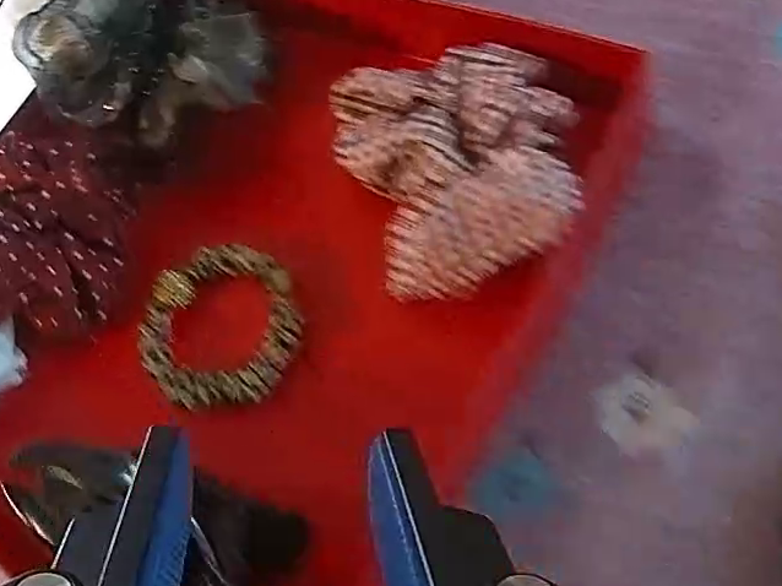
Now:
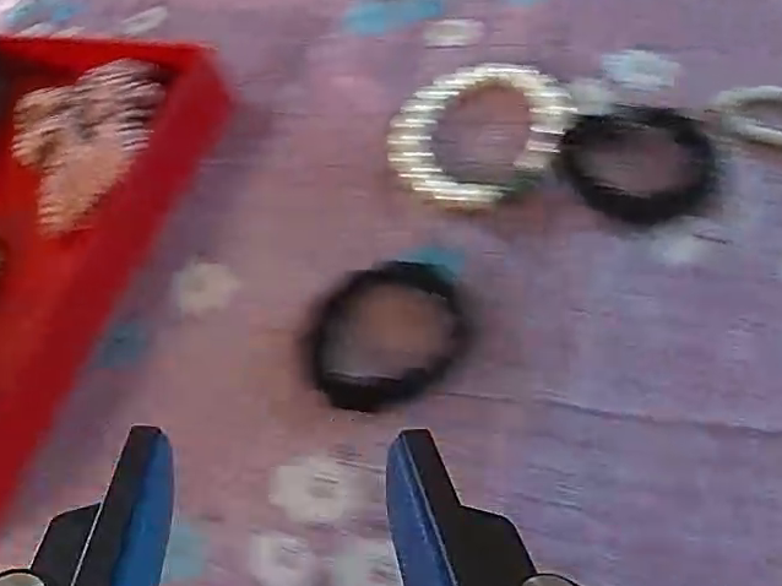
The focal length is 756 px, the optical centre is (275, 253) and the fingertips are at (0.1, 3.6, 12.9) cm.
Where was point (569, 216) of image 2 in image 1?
out of view
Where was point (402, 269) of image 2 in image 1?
out of view
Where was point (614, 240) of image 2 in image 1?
out of view
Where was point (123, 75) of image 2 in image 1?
[507, 72]
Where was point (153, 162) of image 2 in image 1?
[584, 216]
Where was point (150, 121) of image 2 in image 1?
[567, 154]
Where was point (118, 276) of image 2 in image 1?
[521, 385]
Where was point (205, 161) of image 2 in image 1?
[621, 215]
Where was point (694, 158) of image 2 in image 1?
out of view
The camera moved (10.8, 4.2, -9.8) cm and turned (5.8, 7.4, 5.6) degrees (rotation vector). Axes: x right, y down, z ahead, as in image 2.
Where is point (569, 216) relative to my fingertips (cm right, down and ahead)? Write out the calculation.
Match in image 1: out of view, so can't triangulate
Depth ≈ 24.7 cm
Right of the camera ≈ 10.1 cm
Down from the camera ≈ -1.3 cm
From the fingertips = (right, down, depth) - fingertips = (10.1, -1.3, 24.7) - (0.1, 3.6, 12.9) = (10.0, -4.9, 11.8) cm
Is that point where the fingertips would close? no
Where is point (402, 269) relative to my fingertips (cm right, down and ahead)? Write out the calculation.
Match in image 1: out of view, so can't triangulate
Depth ≈ 25.7 cm
Right of the camera = (x - centre x) * depth / focal length = (402 - 275) * 25.7 / 756 = 4.3 cm
Down from the camera = (y - centre y) * depth / focal length = (269 - 253) * 25.7 / 756 = 0.5 cm
From the fingertips = (right, down, depth) - fingertips = (4.3, 0.5, 25.7) - (0.1, 3.6, 12.9) = (4.2, -3.1, 12.8) cm
Is that point where the fingertips would close? no
